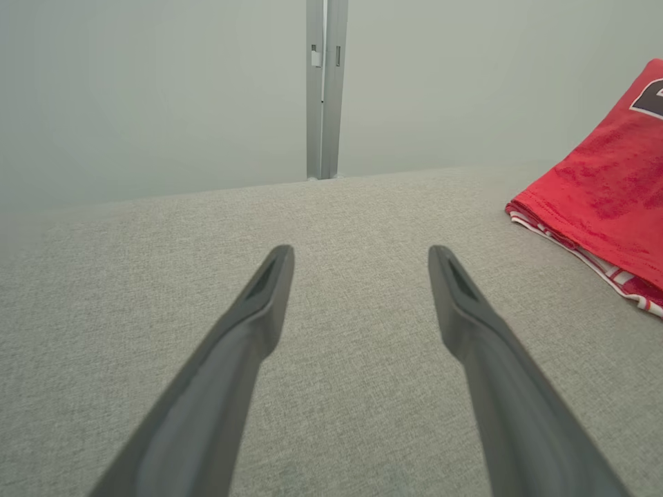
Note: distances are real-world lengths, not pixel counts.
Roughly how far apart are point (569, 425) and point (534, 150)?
1.10 metres

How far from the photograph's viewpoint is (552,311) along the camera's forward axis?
0.24 metres

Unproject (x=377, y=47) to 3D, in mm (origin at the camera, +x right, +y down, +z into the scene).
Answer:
(91, -399, 646)

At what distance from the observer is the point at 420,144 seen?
31.66 inches

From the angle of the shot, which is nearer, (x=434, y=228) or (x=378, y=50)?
(x=434, y=228)

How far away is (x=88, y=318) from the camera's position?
0.22 meters

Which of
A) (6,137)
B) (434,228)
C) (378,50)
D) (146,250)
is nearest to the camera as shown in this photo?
(146,250)

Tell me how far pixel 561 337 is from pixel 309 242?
0.672 ft

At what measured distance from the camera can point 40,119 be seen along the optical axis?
52.9cm

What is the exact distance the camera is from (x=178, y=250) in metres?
0.28

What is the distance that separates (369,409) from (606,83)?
119.6 centimetres

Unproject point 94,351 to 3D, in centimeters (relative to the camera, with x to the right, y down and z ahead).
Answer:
(-13.7, 6.0, 20.0)

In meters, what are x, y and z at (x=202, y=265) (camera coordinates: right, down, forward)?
(-0.100, 0.013, 0.267)

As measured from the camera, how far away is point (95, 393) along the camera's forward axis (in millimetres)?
180

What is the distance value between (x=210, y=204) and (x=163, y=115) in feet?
1.08

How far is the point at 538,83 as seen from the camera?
0.82 meters

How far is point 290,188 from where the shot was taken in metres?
0.42

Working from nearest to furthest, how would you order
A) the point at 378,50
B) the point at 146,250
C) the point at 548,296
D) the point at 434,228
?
the point at 548,296, the point at 146,250, the point at 434,228, the point at 378,50

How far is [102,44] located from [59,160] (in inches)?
8.11

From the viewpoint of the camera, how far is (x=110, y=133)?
0.57m

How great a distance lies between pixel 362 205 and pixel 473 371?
0.30 metres

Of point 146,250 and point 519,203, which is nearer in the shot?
point 146,250

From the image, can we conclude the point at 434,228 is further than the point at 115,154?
No
